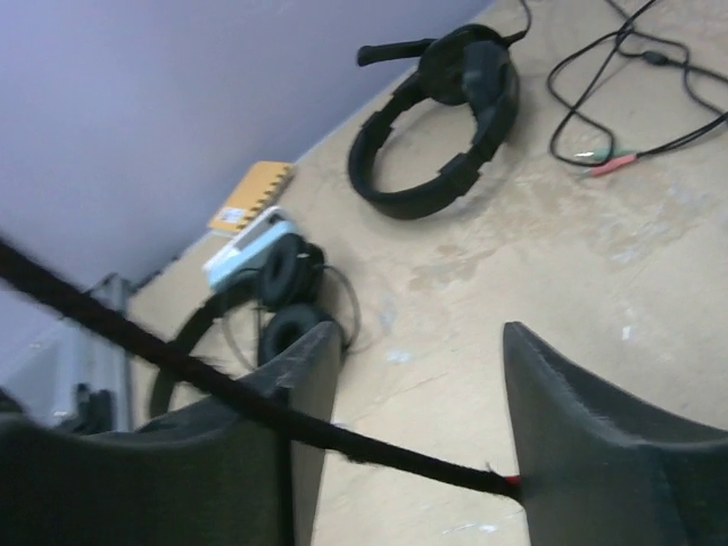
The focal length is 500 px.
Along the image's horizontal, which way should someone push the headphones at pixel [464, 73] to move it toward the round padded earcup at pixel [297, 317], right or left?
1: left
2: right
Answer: 1
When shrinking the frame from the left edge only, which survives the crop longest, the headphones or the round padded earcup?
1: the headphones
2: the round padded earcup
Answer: 1
